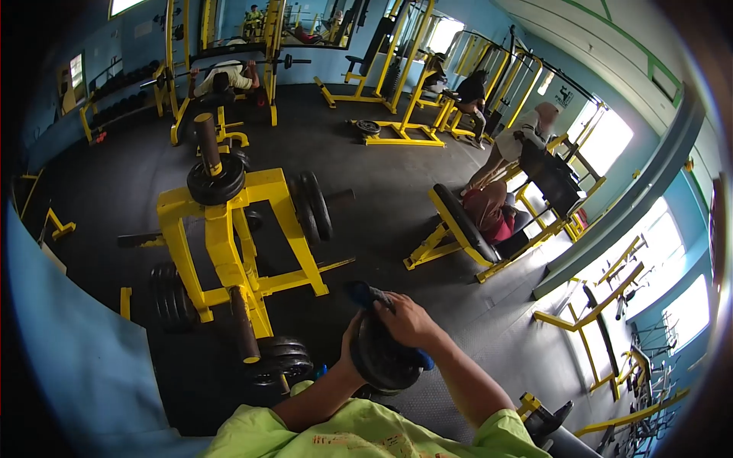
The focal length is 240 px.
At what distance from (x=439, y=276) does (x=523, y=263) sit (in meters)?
1.20

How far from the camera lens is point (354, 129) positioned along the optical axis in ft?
8.17

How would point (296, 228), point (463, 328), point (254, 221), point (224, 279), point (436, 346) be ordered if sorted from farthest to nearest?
1. point (463, 328)
2. point (254, 221)
3. point (296, 228)
4. point (224, 279)
5. point (436, 346)

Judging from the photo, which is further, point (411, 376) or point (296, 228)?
point (296, 228)

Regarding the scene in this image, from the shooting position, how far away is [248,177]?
557 millimetres

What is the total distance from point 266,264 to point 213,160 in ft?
3.99

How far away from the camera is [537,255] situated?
2328 millimetres

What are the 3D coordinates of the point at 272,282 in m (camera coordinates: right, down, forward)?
(-0.466, 0.248, 1.059)

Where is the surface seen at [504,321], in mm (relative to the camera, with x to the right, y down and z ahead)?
(1171, 770, 1676)

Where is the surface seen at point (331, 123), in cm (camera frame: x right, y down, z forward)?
(-43.0, -126.2, 251.7)

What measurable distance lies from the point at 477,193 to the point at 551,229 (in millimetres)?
1114

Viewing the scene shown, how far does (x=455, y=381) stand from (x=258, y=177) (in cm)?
63.5

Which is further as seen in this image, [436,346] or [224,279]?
[224,279]

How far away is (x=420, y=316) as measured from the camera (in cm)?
36.0

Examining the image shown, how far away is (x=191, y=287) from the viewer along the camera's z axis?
0.76m

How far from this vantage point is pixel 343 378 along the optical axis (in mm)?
324

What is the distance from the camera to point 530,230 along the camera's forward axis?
247.3cm

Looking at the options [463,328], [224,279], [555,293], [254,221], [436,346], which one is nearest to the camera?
[436,346]

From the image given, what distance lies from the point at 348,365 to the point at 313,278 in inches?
32.29

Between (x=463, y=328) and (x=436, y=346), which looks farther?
(x=463, y=328)

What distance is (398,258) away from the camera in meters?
1.86

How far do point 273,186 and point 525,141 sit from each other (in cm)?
217.4

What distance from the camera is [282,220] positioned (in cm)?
71.4
